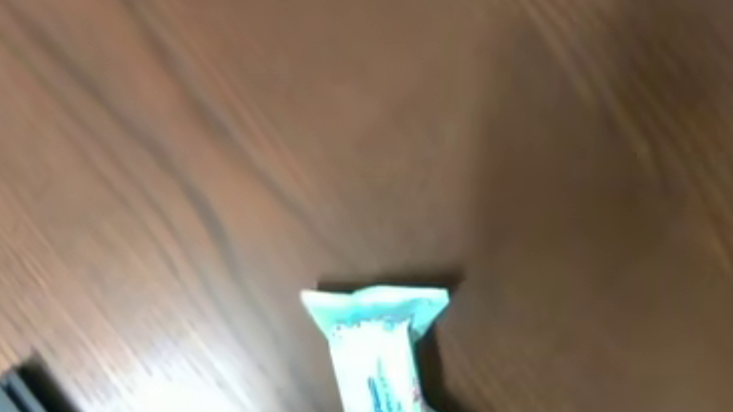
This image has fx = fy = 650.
Tell me how far into the scene the spot at column 491, row 53 sits, measured from the camera.
17.1 inches
Tell me how far into the scene the spot at column 503, row 145 sits, measured from the camera.
16.8 inches
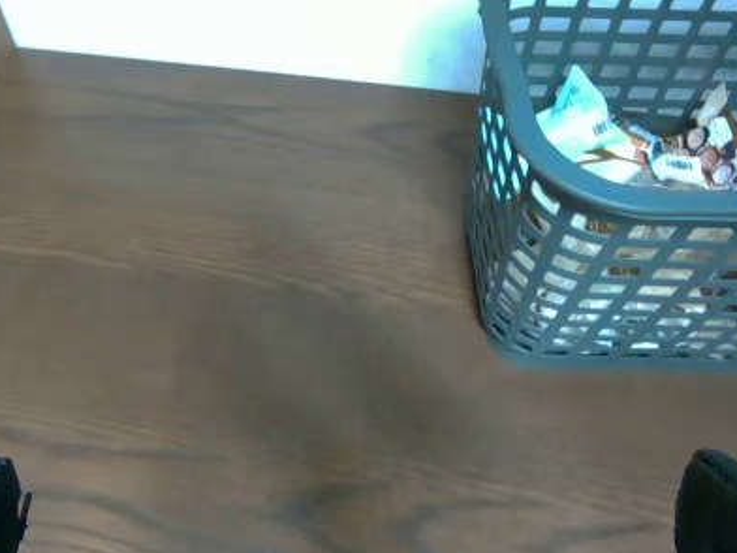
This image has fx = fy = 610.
Tell me how far into the scene the spot at column 352, row 102 sits, measured from the camera.
31.7 inches
Tell me how far into the scene the spot at column 491, row 458 sits, measured from the camera.
21.2 inches
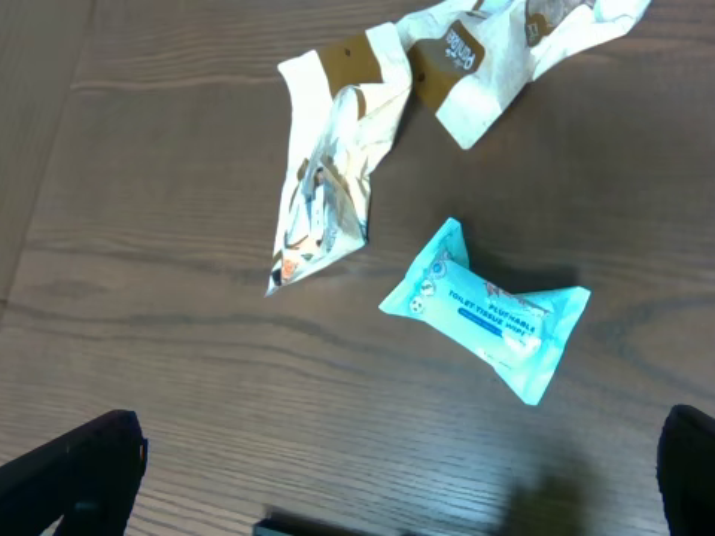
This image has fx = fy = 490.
Tell me how far into the scene the spot at column 304, row 395 sits, measured from the camera.
15.5 inches
Tell me how far into the scene the spot at column 414, row 218 sits, measured from the camera.
15.6 inches
